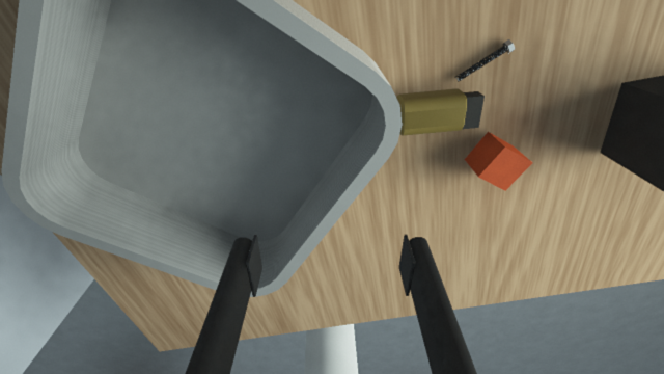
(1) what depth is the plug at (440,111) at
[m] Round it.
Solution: 0.17
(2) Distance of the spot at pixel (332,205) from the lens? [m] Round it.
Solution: 0.17
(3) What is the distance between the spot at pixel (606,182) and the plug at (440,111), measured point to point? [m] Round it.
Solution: 0.15
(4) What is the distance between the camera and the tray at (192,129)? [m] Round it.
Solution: 0.19
